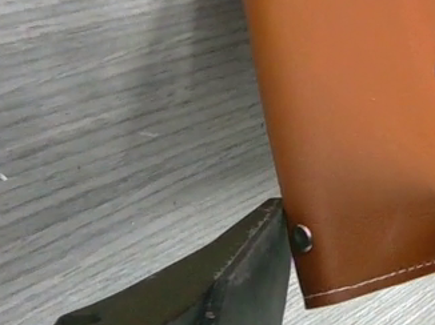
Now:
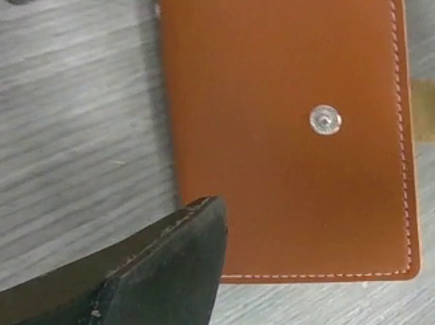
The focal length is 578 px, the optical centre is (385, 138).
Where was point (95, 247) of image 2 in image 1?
[113, 230]
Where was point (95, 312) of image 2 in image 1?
on the gripper
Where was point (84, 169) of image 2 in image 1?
[111, 140]
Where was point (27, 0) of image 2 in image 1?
out of view
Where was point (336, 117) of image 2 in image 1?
moved
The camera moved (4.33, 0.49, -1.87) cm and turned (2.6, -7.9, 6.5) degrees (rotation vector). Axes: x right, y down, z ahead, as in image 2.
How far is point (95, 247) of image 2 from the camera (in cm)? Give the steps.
Match in image 1: (113, 230)
Lens distortion: small
Corrected for the turn = (113, 230) rotated by (-2.6, 7.9, -6.5) degrees = (216, 276)
Parallax in x = 216 - 95 = 121 px
Pixels from centre = 216 - 385 = -169 px
Depth = (focal length * move right - pixels from centre * move ahead) / parallax = (578 * 4.33 - (-169) * (-1.87)) / 121 = (2502.74 - 316.03) / 121 = 2186.71 / 121 = 18.1 cm
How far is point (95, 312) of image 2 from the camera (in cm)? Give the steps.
Match in image 1: it moves with the camera, so can't triangulate
Depth by eye: about 8.2 cm
